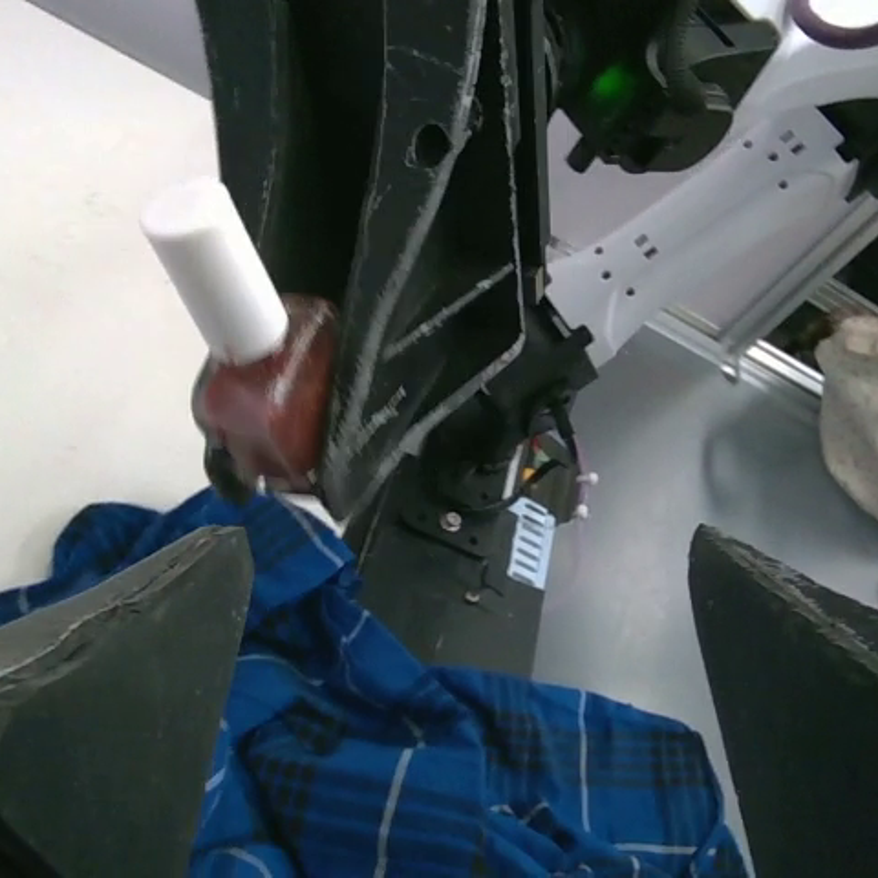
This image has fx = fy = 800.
Along the camera's axes (x right, y down, z forward), how many centimeters is the bottle from the gripper's fingertips in x, in y, and in z? Make each value positive if it lies on that axis's positive side of the fingertips.

[-4.0, -3.0, 0.7]

